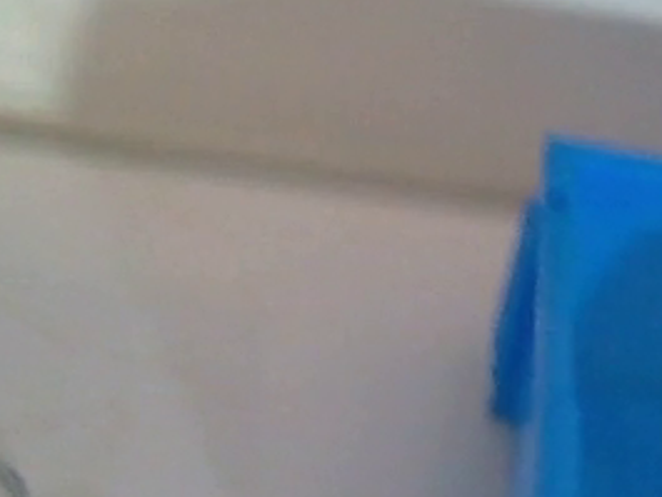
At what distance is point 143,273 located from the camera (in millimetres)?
447

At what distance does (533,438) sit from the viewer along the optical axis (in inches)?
10.29

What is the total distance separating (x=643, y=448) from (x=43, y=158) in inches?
12.42

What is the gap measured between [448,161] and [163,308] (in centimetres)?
17.7

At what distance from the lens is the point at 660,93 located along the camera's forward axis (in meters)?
0.48

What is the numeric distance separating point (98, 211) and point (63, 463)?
0.14 metres

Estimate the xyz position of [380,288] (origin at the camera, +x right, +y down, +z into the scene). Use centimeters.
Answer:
(2.3, 1.9, 44.9)

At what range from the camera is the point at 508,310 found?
370 millimetres

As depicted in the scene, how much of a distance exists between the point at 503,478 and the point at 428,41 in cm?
21.7

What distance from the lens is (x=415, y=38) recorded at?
1.579ft

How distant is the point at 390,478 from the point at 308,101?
216mm

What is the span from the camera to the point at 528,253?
0.34 metres

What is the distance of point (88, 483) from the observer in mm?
361

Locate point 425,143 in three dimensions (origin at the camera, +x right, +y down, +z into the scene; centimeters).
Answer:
(5.0, -5.3, 51.6)

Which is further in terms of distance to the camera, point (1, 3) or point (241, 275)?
point (1, 3)

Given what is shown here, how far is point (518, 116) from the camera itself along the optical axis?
50.0cm

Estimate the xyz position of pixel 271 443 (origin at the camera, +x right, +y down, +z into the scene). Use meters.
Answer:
(-0.023, 0.076, 0.380)

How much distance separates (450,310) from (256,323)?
0.09m

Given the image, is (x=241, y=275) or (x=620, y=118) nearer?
(x=241, y=275)

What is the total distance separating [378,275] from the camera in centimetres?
45.6
